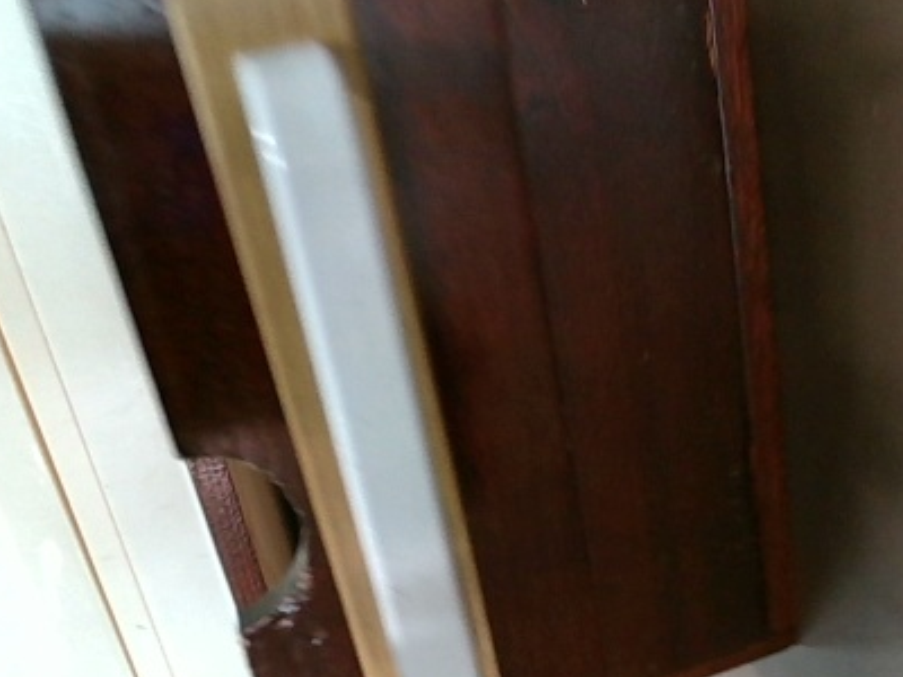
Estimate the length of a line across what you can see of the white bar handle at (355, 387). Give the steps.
Physical size ~ 2.5 cm
Opposite edges: (282, 410), (429, 366)
Size in the image = sqrt((429 - 282)**2 + (410 - 366)**2) = 153 px
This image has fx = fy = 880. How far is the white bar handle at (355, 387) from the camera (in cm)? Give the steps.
Depth = focal length * physical size / size in the image = 880 * 2.5 / 153 = 14.4 cm
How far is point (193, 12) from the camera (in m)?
0.121
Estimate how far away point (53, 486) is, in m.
0.281
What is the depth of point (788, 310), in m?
0.294
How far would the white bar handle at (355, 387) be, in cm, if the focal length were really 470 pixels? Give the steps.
Depth = focal length * physical size / size in the image = 470 * 2.5 / 153 = 7.7 cm
